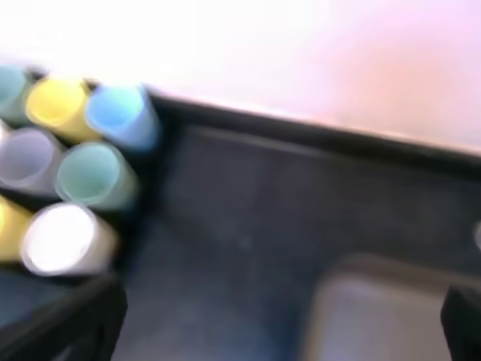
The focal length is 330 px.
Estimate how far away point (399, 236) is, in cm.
42.7
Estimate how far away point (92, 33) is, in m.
0.378
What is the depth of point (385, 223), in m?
0.433
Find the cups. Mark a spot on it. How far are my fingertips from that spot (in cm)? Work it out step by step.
Where the fingertips would meet: pixel (288, 300), depth ≈ 9.7 cm
Cups: pixel (63, 236), depth ≈ 35.1 cm
Forward = object depth - fingertip depth = 35.1 - 9.7 = 25.4 cm
Right of the fingertips ≈ -24.1 cm
Down from the fingertips ≈ 2.2 cm
Distance = √(forward² + right² + down²) = √(25.4² + (-24.1)² + 2.2²) = 35.1 cm
